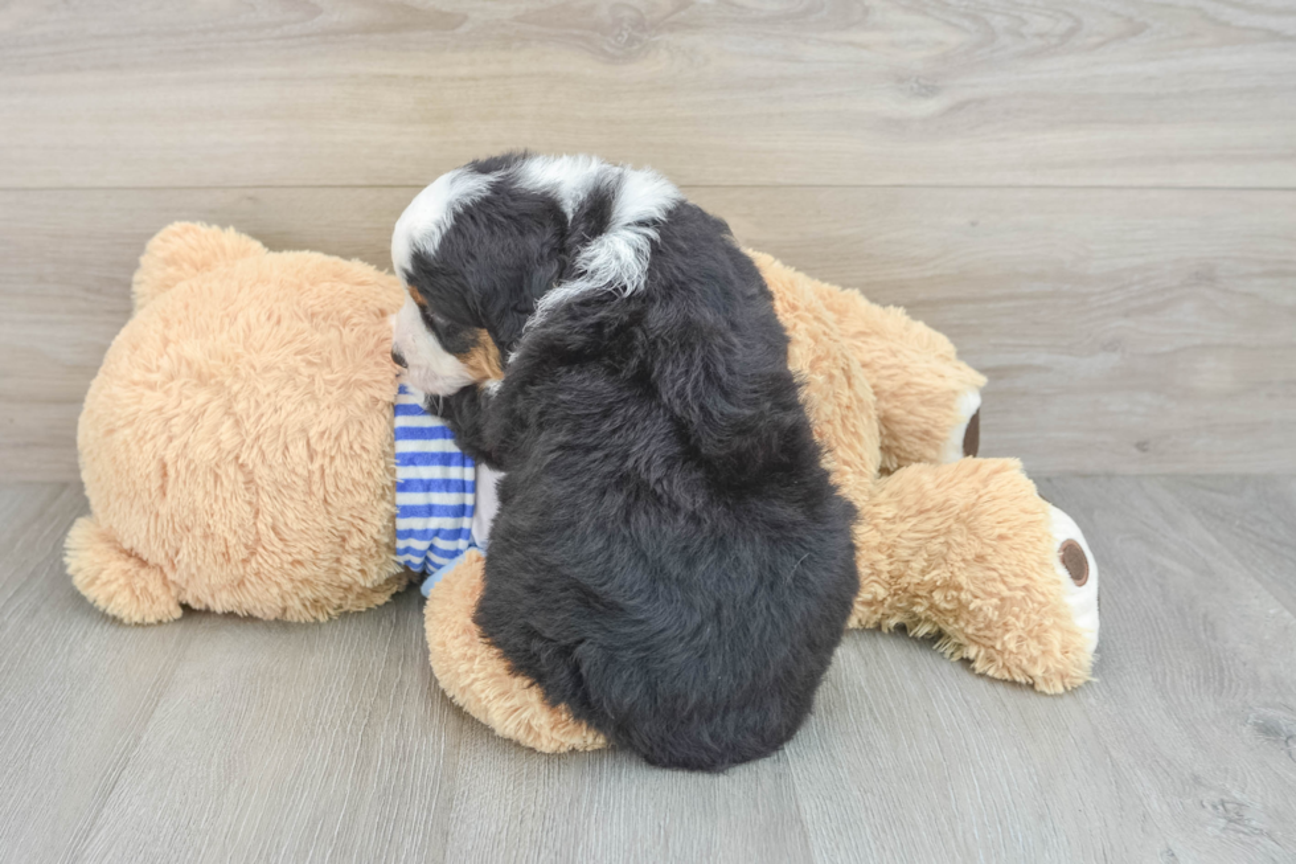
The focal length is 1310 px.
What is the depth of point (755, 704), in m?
0.579
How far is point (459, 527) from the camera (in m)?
0.676
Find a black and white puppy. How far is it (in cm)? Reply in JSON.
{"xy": [630, 455], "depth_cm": 54.4}
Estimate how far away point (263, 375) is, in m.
0.671
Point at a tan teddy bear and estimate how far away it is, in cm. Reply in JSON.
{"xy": [312, 470], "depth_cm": 66.4}
